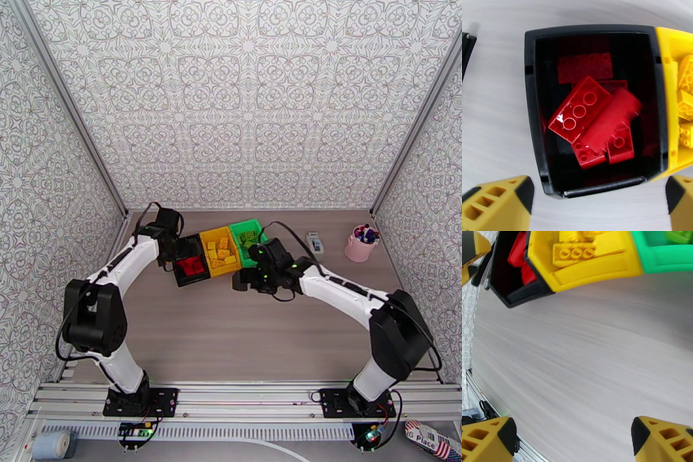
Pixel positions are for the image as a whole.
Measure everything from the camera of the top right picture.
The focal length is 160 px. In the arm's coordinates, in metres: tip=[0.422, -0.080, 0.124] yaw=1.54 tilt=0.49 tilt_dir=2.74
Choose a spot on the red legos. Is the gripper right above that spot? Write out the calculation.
Red legos: at (580, 110)
Where the gripper would land: (581, 153)
Offset right in the picture ~ -0.004 m
Offset up in the picture ~ 0.049 m
Picture right, in the arm's axes = (cos(yaw), sin(yaw)) = (cos(1.54), sin(1.54)) = (0.031, 1.000)
Picture up, in the arm's axes = (-sin(yaw), cos(yaw)) = (-1.000, 0.031)
Move = offset right * picture right + offset up * picture up = -0.004 * (0.031, 1.000) + 0.049 * (-1.000, 0.031) = (-0.049, -0.002) m
New position = tip + move = (0.422, -0.080) + (-0.049, -0.002) = (0.373, -0.082) m
Length of the move = sqrt((-0.049)**2 + (-0.002)**2) = 0.049 m
Lined up (within 0.02 m)? 0.049 >= 0.02, so no
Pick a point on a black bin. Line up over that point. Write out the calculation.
Black bin: at (530, 114)
Where the gripper would land: (581, 153)
Offset right in the picture ~ -0.045 m
Offset up in the picture ~ 0.046 m
Picture right, in the arm's axes = (cos(yaw), sin(yaw)) = (cos(1.54), sin(1.54)) = (0.031, 1.000)
Picture up, in the arm's axes = (-sin(yaw), cos(yaw)) = (-1.000, 0.031)
Move = offset right * picture right + offset up * picture up = -0.045 * (0.031, 1.000) + 0.046 * (-1.000, 0.031) = (-0.047, -0.044) m
New position = tip + move = (0.422, -0.080) + (-0.047, -0.044) = (0.375, -0.124) m
Length of the move = sqrt((-0.047)**2 + (-0.044)**2) = 0.064 m
Lined up before moving (within 0.02 m)? 0.064 >= 0.02, so no
